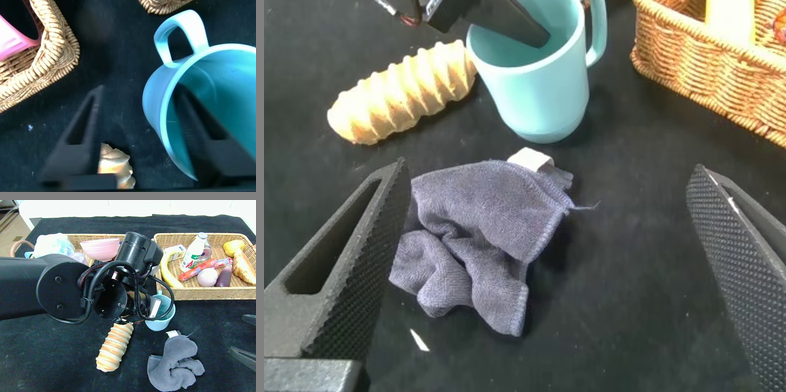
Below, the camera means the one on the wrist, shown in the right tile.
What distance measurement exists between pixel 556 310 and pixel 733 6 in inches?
10.07

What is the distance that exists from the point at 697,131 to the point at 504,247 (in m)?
0.170

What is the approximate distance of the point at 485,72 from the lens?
248mm

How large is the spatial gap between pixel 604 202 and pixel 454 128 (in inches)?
6.04

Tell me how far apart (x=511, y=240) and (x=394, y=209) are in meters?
0.139

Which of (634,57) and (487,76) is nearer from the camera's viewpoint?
(487,76)

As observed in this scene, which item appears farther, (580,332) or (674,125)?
(674,125)

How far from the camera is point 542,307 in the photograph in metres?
0.259

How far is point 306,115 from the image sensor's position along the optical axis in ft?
1.323

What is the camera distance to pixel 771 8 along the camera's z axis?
316mm

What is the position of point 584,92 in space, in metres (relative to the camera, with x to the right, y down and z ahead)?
(0.045, -0.078, 0.290)

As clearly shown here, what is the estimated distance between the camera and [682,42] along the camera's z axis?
0.868 feet

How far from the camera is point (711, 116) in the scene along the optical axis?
0.291 m

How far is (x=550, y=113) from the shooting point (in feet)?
0.910

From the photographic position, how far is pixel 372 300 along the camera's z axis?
0.094 metres

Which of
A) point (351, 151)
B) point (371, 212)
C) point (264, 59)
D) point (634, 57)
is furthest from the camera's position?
point (264, 59)

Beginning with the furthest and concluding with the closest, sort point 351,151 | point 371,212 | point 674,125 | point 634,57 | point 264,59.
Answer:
point 264,59 → point 351,151 → point 634,57 → point 674,125 → point 371,212

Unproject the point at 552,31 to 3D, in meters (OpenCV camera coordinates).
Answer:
(0.020, -0.120, 0.278)

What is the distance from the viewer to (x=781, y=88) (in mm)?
235

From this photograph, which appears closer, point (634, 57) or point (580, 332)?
point (580, 332)

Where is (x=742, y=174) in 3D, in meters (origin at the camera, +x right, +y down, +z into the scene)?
(0.151, -0.015, 0.266)

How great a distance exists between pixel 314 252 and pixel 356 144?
0.308 meters

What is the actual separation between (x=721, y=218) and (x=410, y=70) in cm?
31.2
